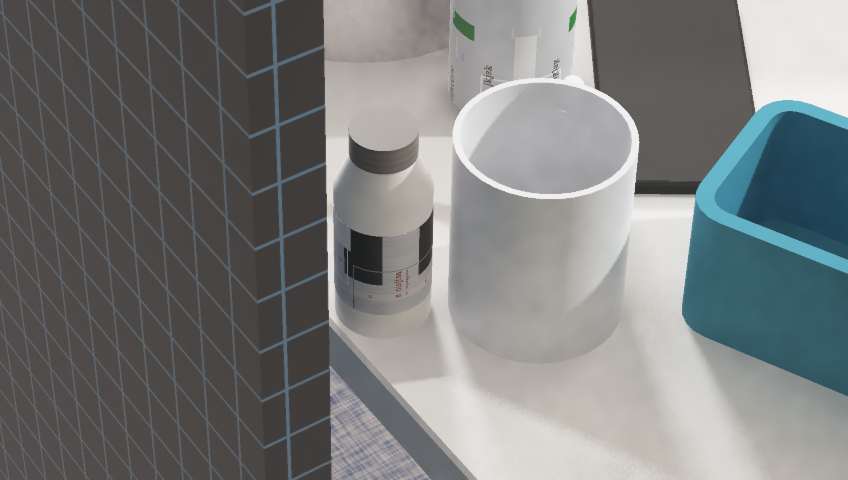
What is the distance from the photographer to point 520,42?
1.118 meters

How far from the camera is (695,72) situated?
3.881ft

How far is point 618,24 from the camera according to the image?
121.1 cm

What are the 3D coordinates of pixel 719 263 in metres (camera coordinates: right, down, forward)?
(0.128, 0.010, 1.025)

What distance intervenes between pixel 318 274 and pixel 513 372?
47.5cm

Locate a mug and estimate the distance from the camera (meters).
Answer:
(535, 245), 0.996 meters

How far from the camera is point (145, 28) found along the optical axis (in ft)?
1.831

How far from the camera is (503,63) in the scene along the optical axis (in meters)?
1.127

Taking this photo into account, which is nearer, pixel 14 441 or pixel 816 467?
pixel 14 441

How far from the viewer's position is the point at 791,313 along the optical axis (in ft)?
3.348

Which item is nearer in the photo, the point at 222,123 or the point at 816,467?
the point at 222,123

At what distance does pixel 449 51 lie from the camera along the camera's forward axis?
115.6cm

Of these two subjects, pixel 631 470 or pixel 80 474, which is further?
pixel 631 470

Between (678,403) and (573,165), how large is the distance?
118mm

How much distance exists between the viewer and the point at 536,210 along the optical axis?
983 mm

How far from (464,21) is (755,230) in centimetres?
19.6

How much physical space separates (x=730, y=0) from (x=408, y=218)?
29.8cm

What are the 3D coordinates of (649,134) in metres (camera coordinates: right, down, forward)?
(0.109, -0.051, 1.147)
